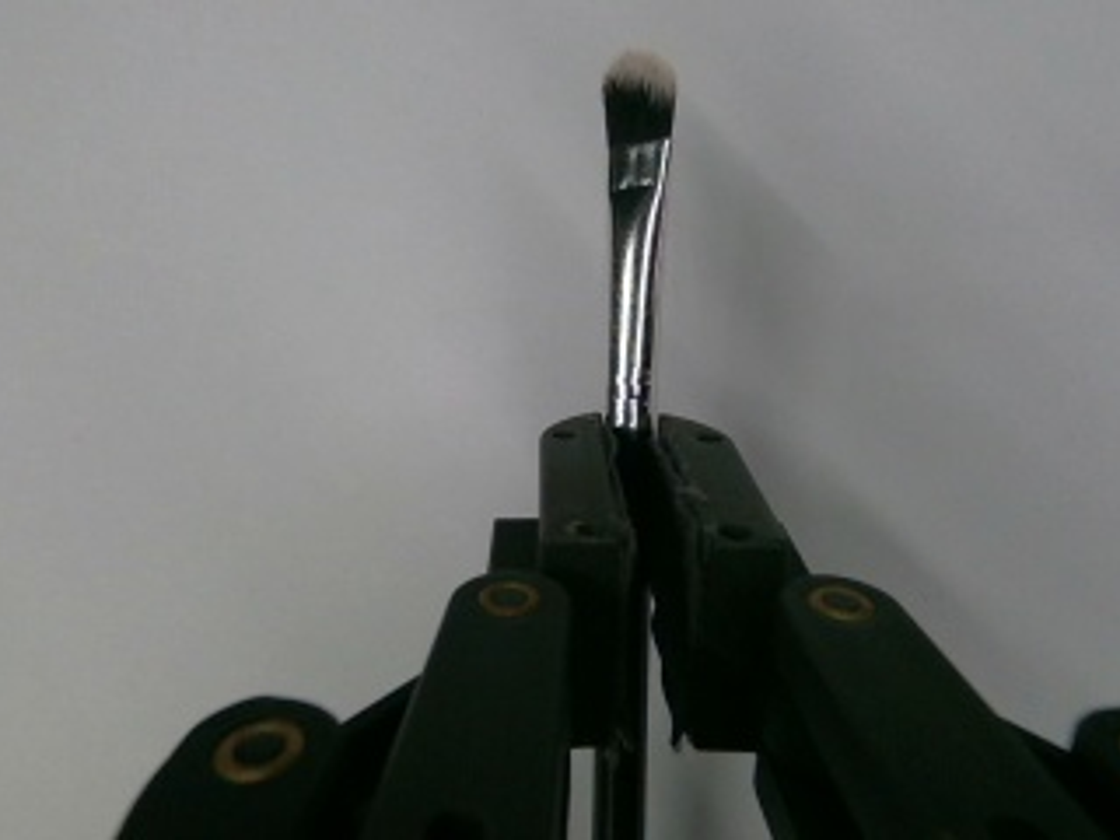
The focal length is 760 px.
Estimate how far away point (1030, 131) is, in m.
0.138
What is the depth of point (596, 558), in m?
0.074
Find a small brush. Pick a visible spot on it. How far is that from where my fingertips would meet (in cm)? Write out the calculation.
Where the fingertips would meet: at (612, 464), depth: about 11.2 cm
Small brush: at (638, 78), depth: about 8.4 cm
Forward = object depth - fingertip depth = 8.4 - 11.2 = -2.8 cm
Right of the fingertips: about 0.1 cm
Down from the fingertips: about -4.4 cm
Straight-line distance = sqrt(forward^2 + right^2 + down^2) = sqrt((-2.8)^2 + 0.1^2 + (-4.4)^2) = 5.2 cm
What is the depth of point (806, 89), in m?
0.144
